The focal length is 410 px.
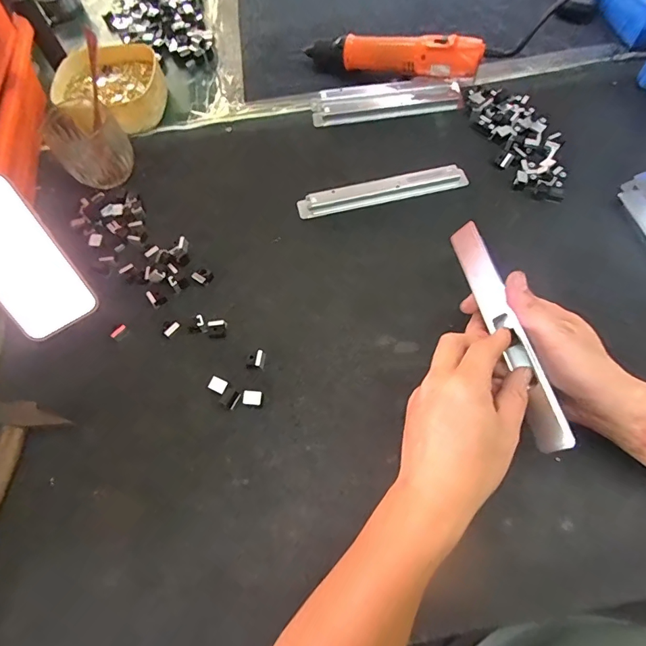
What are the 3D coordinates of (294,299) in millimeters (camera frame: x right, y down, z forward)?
(-31, -25, 446)

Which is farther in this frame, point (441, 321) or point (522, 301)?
point (441, 321)

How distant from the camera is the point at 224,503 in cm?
36.1

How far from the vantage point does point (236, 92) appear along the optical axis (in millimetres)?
590

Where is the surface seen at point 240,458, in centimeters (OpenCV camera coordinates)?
(-7.5, 12.4, 37.5)

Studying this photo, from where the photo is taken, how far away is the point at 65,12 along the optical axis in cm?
67.6

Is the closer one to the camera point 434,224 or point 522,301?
point 522,301

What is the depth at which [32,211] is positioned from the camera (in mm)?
412

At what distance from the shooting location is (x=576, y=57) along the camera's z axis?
0.596m

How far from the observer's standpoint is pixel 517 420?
30.2cm

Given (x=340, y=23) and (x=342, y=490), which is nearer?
(x=342, y=490)

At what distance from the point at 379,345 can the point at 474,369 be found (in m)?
0.130

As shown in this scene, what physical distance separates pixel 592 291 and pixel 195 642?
48.2cm

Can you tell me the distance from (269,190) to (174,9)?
1.305 ft

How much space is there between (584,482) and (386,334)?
21.3 centimetres

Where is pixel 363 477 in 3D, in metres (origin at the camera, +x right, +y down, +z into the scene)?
(0.036, 0.137, 0.363)

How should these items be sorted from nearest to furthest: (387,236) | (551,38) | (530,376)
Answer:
(530,376), (387,236), (551,38)

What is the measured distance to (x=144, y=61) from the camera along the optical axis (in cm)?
58.2

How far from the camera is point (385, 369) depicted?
0.404 meters

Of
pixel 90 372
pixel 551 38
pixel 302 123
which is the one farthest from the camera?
pixel 551 38

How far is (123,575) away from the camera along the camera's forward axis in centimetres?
34.1

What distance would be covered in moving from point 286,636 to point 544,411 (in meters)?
0.247

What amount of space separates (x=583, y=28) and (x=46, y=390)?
33.60 inches
